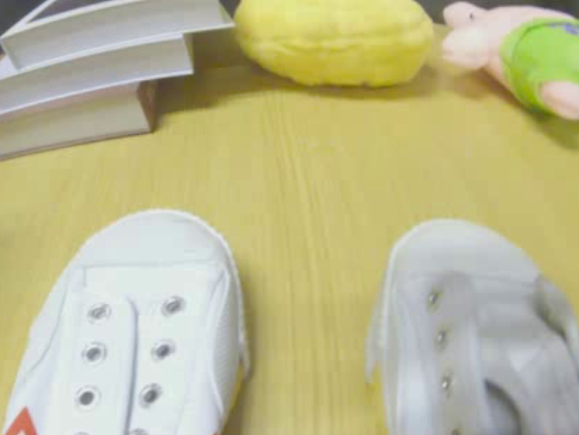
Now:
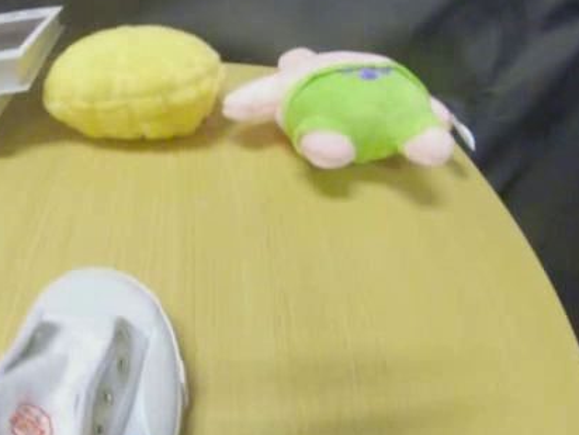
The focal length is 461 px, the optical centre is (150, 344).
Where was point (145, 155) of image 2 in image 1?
[374, 103]
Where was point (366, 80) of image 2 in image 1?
[571, 35]
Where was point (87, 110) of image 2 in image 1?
[310, 50]
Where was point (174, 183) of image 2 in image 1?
[427, 133]
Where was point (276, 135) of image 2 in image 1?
[490, 86]
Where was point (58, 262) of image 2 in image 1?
[346, 221]
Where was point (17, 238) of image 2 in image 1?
[277, 195]
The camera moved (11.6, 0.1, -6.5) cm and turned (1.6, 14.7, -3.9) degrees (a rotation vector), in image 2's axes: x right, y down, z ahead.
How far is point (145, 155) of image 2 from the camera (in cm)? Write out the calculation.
Match in image 1: (374, 103)
Lens distortion: too large to triangulate
Estimated depth ≈ 38.9 cm
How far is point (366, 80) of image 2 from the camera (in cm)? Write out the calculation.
Match in image 1: (571, 35)
Lens distortion: too large to triangulate
Estimated depth ≈ 29.6 cm
